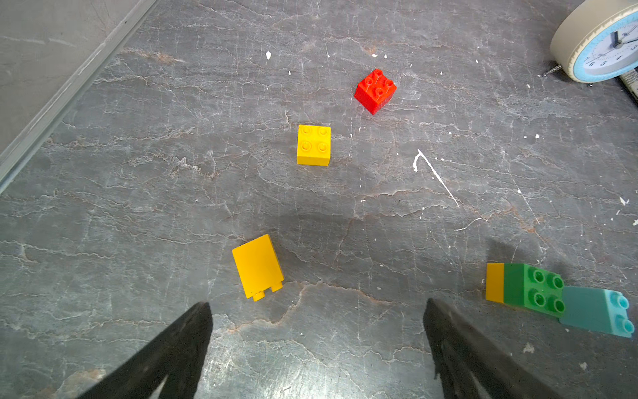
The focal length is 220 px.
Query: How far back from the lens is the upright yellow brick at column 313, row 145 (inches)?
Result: Around 8in
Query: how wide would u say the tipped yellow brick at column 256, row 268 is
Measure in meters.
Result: Around 0.03m
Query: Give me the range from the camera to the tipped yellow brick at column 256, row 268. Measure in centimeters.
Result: Around 18cm
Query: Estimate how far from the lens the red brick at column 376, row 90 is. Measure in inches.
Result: Around 9in
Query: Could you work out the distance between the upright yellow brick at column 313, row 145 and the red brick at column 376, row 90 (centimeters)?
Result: Around 9cm
